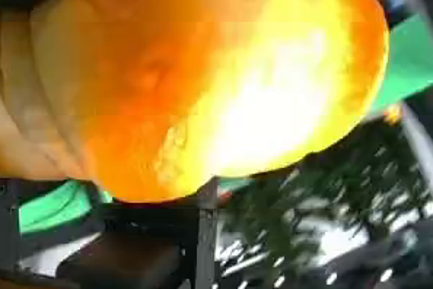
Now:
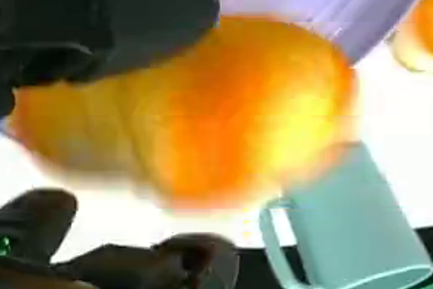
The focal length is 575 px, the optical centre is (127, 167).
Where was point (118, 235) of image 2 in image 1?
hidden
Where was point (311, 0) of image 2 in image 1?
out of view
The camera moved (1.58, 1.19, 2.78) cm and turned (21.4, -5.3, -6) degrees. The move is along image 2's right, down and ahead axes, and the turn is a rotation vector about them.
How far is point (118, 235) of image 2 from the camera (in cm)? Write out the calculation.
Same point in image 1: hidden, so can't triangulate
Estimated depth ≈ 45.0 cm
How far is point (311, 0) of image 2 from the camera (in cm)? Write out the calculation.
Same point in image 1: out of view, so can't triangulate
Estimated depth ≈ 24.9 cm
